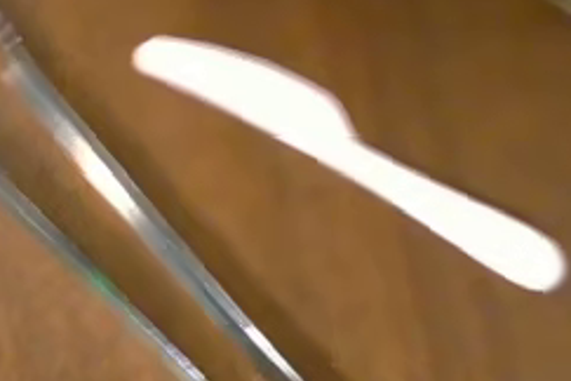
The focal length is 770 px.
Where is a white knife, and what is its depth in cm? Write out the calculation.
Location: (348, 161)
Edge pixels: (157, 38), (566, 269)
Span in pixels = √((566 - 157)² + (269 - 38)²) = 470 px
Physical span ≈ 17.8 cm
Distance from the camera = focal length · physical span / span in pixels = 770 · 17.8 / 470 = 29.2 cm
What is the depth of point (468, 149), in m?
0.297
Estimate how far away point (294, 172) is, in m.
0.274
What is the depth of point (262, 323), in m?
0.258
